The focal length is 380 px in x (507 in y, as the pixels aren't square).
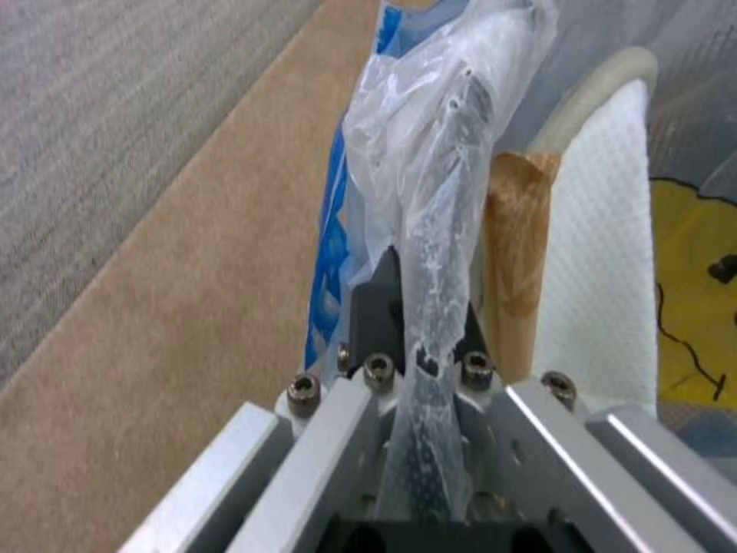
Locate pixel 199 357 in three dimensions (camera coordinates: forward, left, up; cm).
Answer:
(42.6, 19.3, -6.8)

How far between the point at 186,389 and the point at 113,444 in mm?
76

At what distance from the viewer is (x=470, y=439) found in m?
0.096

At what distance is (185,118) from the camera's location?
0.610 metres

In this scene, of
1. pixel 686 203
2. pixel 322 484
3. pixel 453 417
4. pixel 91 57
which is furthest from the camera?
pixel 91 57

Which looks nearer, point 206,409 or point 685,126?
point 685,126

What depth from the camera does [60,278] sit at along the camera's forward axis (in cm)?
44.8

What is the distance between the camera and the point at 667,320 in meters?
0.196

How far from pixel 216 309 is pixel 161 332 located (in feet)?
0.206

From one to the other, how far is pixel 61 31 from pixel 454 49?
86.0 cm

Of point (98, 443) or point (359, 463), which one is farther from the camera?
point (98, 443)

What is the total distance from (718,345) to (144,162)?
2.111 ft

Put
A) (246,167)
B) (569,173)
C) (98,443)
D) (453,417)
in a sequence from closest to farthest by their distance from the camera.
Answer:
(453,417) → (569,173) → (98,443) → (246,167)

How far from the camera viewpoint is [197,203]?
529 millimetres

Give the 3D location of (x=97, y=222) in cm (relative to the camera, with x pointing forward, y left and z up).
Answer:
(49.4, 36.3, 5.5)

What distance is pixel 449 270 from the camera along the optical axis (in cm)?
9.9

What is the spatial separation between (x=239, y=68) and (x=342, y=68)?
194 millimetres

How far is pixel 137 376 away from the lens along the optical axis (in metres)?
0.405

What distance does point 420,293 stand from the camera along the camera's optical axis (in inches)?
3.98

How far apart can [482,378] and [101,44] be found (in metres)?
0.843

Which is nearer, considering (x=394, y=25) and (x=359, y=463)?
(x=359, y=463)

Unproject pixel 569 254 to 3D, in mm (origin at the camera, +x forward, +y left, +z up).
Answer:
(139, -74, 6)

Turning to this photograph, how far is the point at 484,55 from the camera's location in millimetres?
107
